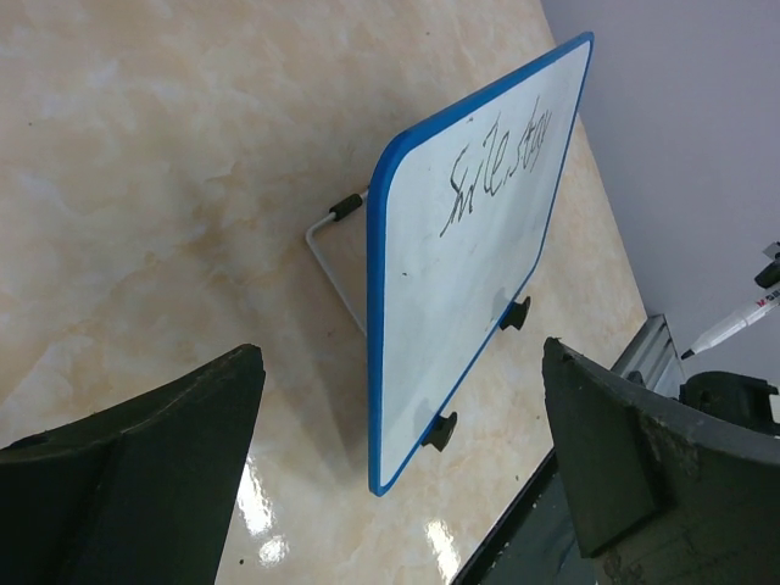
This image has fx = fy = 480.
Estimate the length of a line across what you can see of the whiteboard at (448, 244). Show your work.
Physical span ≈ 21.8 cm
Endpoints: (387, 489), (489, 86)
Apparent span = sqrt((489 - 387)^2 + (489 - 86)^2) = 416 px
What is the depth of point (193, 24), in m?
0.277
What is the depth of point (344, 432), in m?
0.293
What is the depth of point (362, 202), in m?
0.345
